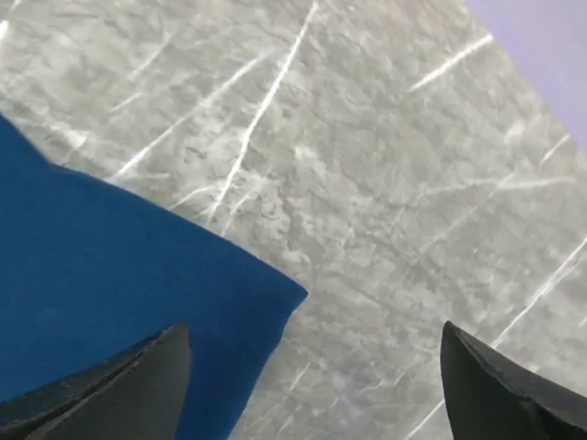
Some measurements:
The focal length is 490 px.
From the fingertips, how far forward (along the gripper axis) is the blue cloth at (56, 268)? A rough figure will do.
0.04 meters.
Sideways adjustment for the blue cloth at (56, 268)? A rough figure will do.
Left by 0.10 meters.
